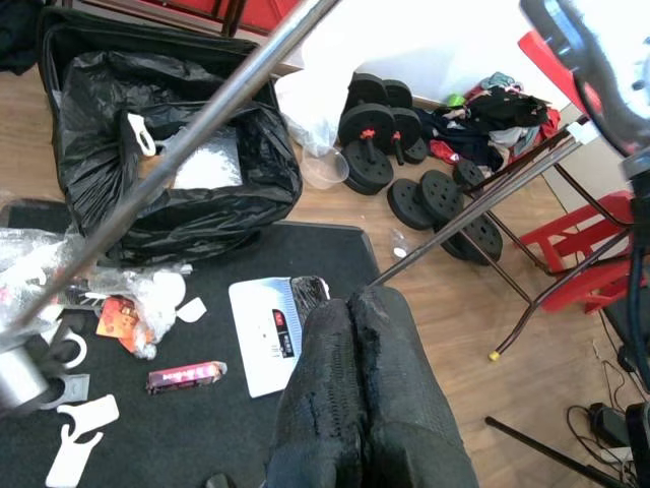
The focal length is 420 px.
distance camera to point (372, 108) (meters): 1.24
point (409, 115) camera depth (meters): 1.33
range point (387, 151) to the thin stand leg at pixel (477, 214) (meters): 0.81
